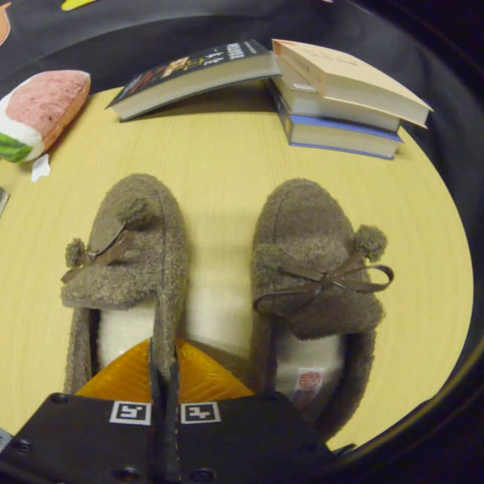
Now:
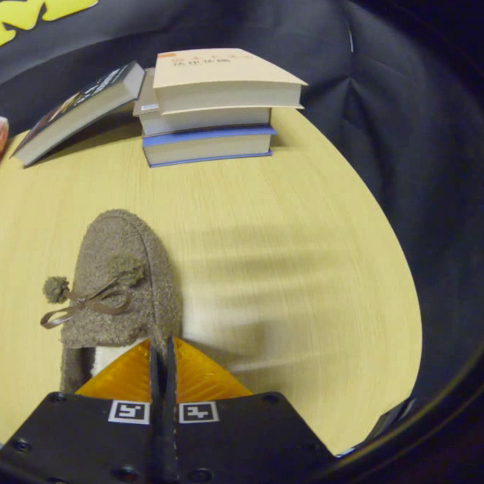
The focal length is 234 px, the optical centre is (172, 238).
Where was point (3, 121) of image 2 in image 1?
[86, 75]
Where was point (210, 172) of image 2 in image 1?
[348, 163]
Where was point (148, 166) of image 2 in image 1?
[288, 144]
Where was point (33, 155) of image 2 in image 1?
[135, 109]
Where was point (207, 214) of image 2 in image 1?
[358, 203]
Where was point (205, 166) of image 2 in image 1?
[343, 156]
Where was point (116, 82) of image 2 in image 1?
[263, 53]
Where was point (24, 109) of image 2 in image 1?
[108, 68]
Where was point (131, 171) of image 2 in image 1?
[271, 145]
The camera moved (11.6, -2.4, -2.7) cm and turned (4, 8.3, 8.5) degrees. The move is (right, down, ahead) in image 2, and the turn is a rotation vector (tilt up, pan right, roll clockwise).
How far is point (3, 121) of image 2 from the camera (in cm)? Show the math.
In image 1: (86, 75)
Lens distortion: too large to triangulate
Depth by eye ≈ 40.5 cm
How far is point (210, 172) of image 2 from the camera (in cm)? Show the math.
In image 1: (348, 163)
Lens distortion: too large to triangulate
Depth by eye ≈ 26.4 cm
